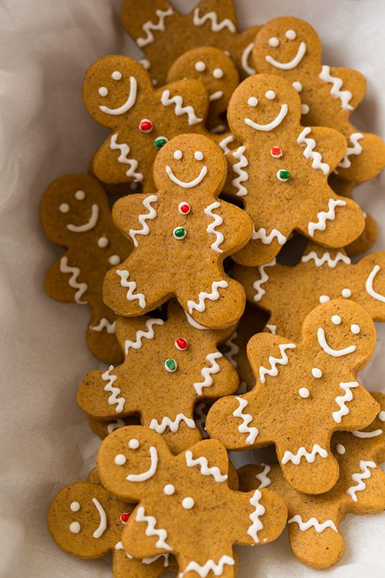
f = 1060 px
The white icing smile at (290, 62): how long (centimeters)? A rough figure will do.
2 cm
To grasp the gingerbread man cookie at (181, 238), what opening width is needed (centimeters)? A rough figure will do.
8 cm
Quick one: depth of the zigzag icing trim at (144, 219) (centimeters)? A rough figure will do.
50 cm
